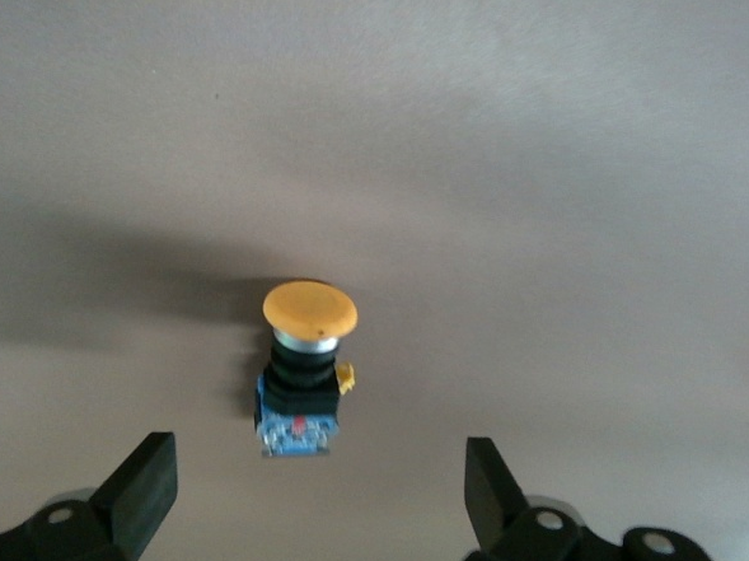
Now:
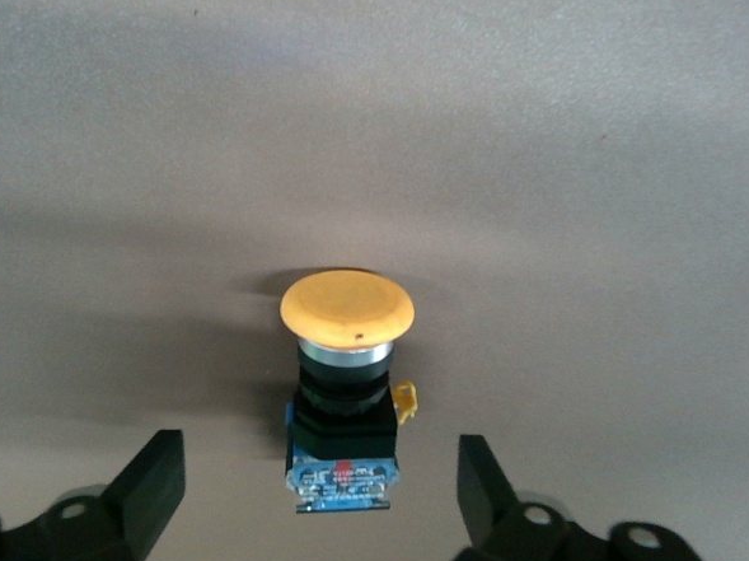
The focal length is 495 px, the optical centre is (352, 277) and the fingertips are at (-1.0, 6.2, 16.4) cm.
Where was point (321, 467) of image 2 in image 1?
[282, 423]
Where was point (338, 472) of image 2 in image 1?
[295, 427]
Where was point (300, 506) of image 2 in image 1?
[265, 452]
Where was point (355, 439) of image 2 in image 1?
[309, 403]
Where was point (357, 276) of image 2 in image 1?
[318, 287]
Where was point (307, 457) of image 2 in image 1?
[272, 415]
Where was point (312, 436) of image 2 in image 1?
[277, 400]
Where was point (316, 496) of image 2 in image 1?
[277, 445]
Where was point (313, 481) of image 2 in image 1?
[276, 433]
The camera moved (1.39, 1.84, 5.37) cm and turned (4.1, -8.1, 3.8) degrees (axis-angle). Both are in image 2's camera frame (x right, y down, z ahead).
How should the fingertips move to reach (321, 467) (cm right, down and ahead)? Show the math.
In image 1: (282, 423)
Lens distortion: small
Corrected for the turn = (282, 423) rotated by (-4.1, 8.1, -3.8) degrees = (363, 463)
Shift in x = 363 - 321 = 42 px
Pixels from centre = 363 - 352 = 11 px
Depth = (focal length * move right - pixels from centre * move ahead) / shift = (495 * 1.39 - 11 * 5.37) / 42 = (688.05 - 59.07) / 42 = 628.98 / 42 = 15.0 cm
Right of the camera = (x - centre x) * depth / focal length = (321 - 352) * 15.0 / 495 = -0.9 cm
Down from the camera = (y - centre y) * depth / focal length = (467 - 277) * 15.0 / 495 = 5.8 cm
Offset = (right, down, depth) - fingertips = (-0.9, 5.8, 15.0) - (-1.0, 6.2, 16.4) = (0.1, -0.4, -1.4) cm
Is that point where the fingertips would close? yes
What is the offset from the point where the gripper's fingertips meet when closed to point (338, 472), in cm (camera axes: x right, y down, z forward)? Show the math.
In image 1: (295, 427)
Lens distortion: small
Corrected for the turn = (295, 427) rotated by (-4.1, 8.1, -3.8) degrees = (376, 467)
Shift in x = 376 - 338 = 38 px
Pixels from centre = 376 - 352 = 24 px
Depth = (focal length * move right - pixels from centre * move ahead) / shift = (495 * 1.39 - 24 * 5.37) / 38 = (688.05 - 128.88) / 38 = 559.17 / 38 = 14.7 cm
Right of the camera = (x - centre x) * depth / focal length = (338 - 352) * 14.7 / 495 = -0.4 cm
Down from the camera = (y - centre y) * depth / focal length = (472 - 277) * 14.7 / 495 = 5.8 cm
Offset = (right, down, depth) - fingertips = (-0.4, 5.8, 14.7) - (-1.0, 6.2, 16.4) = (0.6, -0.4, -1.7) cm
Is that point where the fingertips would close? yes
